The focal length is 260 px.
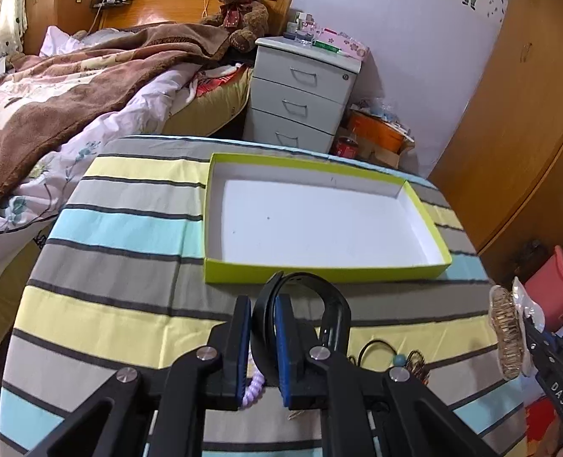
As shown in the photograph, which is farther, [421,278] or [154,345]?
[421,278]

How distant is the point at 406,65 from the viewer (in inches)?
41.12

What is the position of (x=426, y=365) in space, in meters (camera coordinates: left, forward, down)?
(-0.146, 0.203, 0.133)

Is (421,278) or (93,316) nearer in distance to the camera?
(93,316)

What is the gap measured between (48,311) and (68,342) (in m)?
0.037

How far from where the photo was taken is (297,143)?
1067mm

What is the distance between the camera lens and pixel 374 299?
243 mm

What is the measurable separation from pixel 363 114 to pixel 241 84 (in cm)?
59.2

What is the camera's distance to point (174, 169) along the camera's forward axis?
0.298 m

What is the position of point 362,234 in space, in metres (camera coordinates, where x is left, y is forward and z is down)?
(-0.096, 0.299, 0.006)

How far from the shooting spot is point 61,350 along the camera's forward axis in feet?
0.434

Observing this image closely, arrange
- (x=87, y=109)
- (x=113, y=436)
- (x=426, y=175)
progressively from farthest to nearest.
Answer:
(x=426, y=175), (x=87, y=109), (x=113, y=436)

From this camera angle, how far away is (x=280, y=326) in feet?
0.297

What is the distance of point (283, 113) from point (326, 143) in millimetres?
217

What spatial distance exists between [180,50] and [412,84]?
1119 mm

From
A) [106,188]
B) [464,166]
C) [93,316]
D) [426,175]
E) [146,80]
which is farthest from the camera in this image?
[426,175]

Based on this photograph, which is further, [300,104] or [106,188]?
[300,104]

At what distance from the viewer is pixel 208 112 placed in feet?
2.636

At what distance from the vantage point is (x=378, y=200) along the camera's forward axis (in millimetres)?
354

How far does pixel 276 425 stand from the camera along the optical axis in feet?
0.487

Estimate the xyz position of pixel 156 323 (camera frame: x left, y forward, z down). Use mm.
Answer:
(96, 176, 74)

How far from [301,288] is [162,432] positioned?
0.652ft

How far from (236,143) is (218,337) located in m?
0.329
